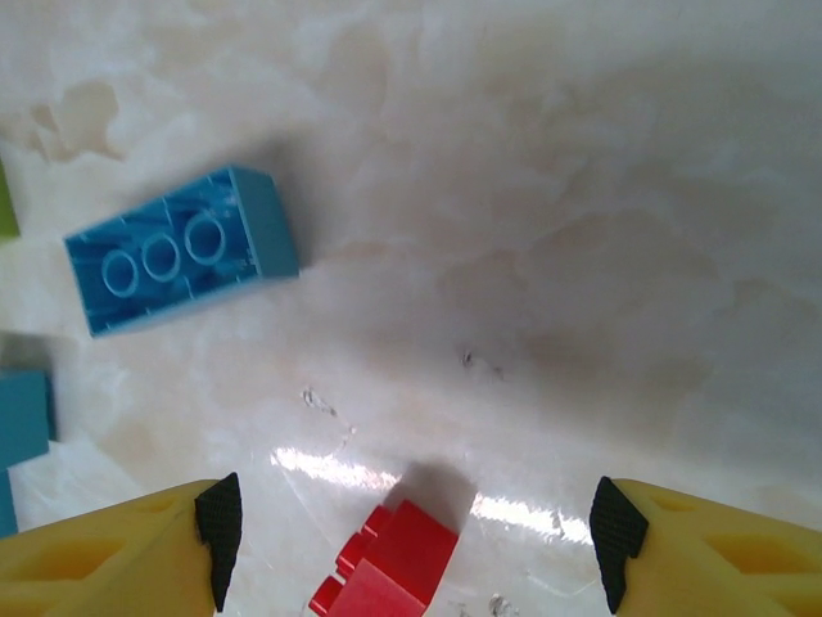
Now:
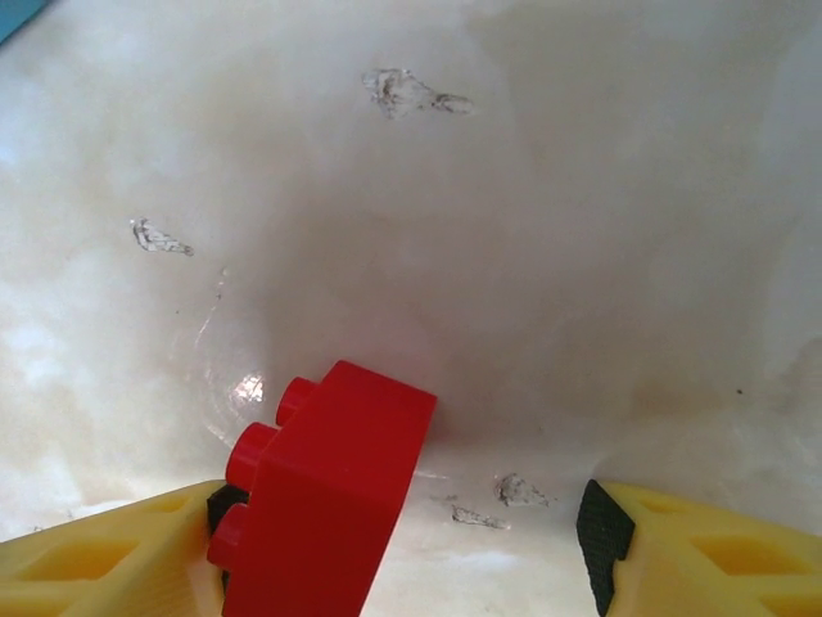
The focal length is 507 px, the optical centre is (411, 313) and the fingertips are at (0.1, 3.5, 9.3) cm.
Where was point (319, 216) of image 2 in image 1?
[416, 413]
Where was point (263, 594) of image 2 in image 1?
out of view
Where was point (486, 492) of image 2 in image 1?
[484, 606]
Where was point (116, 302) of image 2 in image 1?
[279, 430]
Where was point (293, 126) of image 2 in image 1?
[413, 363]
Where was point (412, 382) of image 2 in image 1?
[445, 522]
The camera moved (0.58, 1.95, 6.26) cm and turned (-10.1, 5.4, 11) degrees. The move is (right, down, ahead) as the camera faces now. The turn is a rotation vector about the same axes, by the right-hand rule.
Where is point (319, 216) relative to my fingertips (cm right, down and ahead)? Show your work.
Match in image 1: (416, 413)
Lens distortion: small
Corrected for the turn = (416, 413) rotated by (10.1, -5.4, -11) degrees = (379, 325)
Parallax in y = 325 - 216 = 109 px
Pixels from centre = 325 - 313 = 12 px
Depth = (focal length × move down - pixels from centre × move ahead) / parallax = (507 × 1.95 - 12 × 6.26) / 109 = (988.65 - 75.12) / 109 = 913.53 / 109 = 8.4 cm
Right of the camera = (x - centre x) × depth / focal length = (319 - 411) × 8.4 / 507 = -1.5 cm
Down from the camera = (y - centre y) × depth / focal length = (216 - 313) × 8.4 / 507 = -1.6 cm
Offset = (right, down, depth) - fingertips = (-1.5, -1.6, 8.4) - (0.1, 3.5, 9.3) = (-1.6, -5.1, -0.9) cm
Between the fingers? no
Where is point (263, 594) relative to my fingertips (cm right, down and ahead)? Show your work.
Match in image 1: out of view, so can't triangulate
Estimated depth ≈ 7.4 cm
Right of the camera = (x - centre x) × depth / focal length = (263 - 411) × 7.4 / 507 = -2.2 cm
Down from the camera = (y - centre y) × depth / focal length = (594 - 313) × 7.4 / 507 = 4.1 cm
Offset = (right, down, depth) - fingertips = (-2.2, 4.1, 7.4) - (0.1, 3.5, 9.3) = (-2.3, 0.6, -1.9) cm
Between the fingers? maybe
